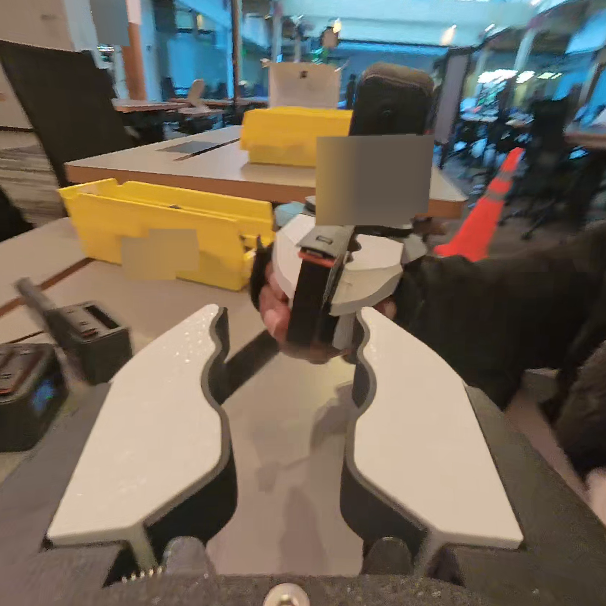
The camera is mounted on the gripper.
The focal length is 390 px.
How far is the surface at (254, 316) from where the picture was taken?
49.0 centimeters
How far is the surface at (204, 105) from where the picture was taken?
470.5 centimeters
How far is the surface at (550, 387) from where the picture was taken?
40.3 centimeters
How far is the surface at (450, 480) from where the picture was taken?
6.8 centimeters
